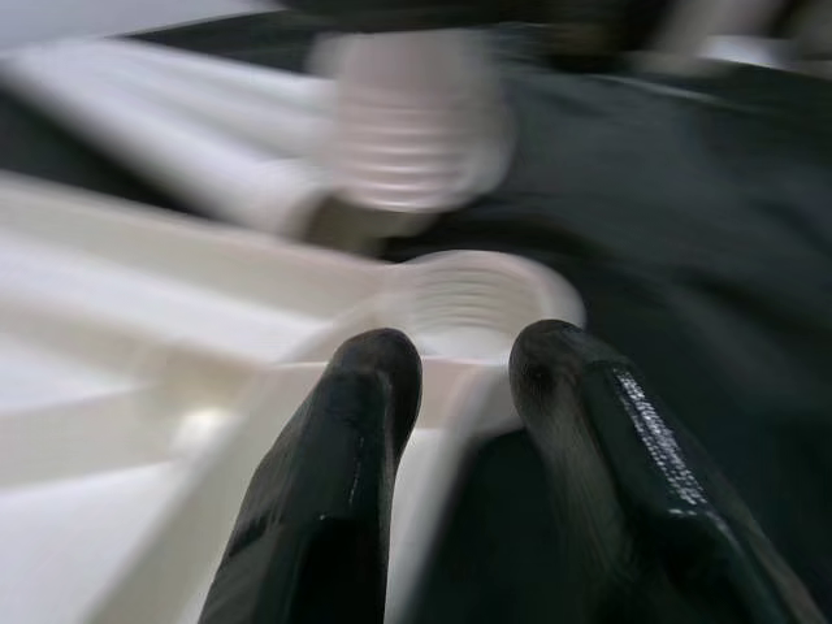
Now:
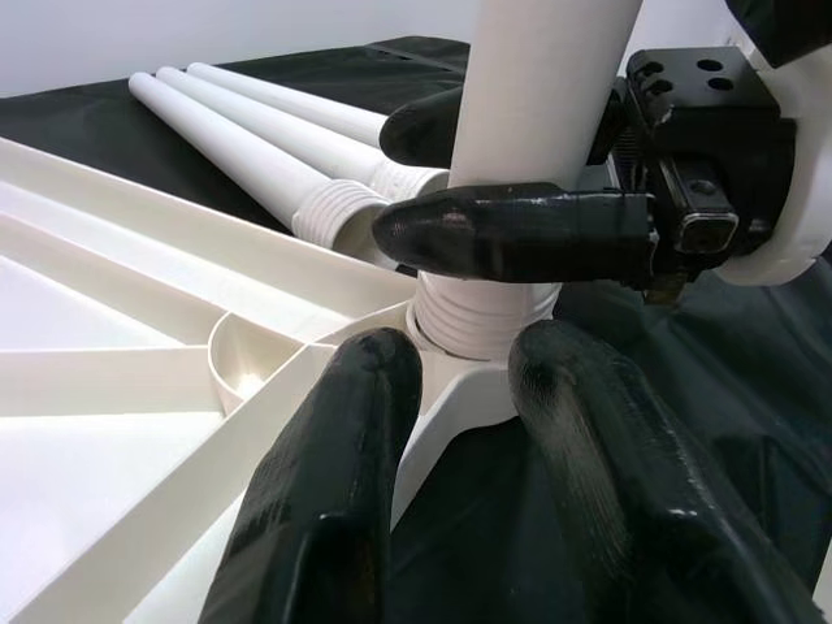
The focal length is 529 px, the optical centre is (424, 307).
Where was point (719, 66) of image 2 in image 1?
out of view
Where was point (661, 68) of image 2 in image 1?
out of view
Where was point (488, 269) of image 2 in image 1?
moved
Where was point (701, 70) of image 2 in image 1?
out of view
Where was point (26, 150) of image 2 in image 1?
out of view
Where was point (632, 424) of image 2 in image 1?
on the gripper
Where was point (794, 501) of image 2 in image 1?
out of view
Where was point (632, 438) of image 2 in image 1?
on the gripper
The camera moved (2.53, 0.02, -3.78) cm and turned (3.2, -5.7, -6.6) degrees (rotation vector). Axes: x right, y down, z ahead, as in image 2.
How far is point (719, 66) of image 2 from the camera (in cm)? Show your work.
In image 1: out of view, so can't triangulate
Depth ≈ 14.1 cm
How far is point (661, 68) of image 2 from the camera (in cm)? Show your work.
In image 1: out of view, so can't triangulate
Depth ≈ 14.4 cm
